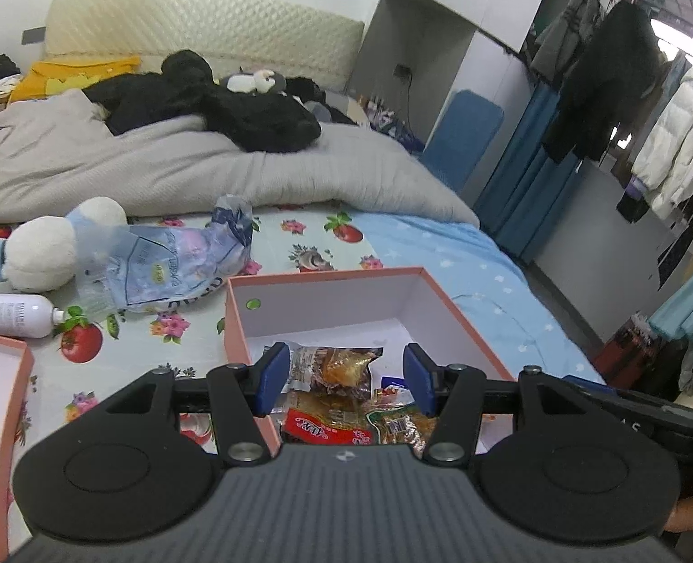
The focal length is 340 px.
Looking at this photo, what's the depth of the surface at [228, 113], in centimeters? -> 74.5 cm
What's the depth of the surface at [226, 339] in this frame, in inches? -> 16.7 in
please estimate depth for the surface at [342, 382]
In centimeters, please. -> 39.7 cm
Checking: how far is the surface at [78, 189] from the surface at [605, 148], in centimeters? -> 176.1 cm
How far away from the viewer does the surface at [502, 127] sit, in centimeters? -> 197.4 cm
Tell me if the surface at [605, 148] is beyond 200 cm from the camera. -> nope
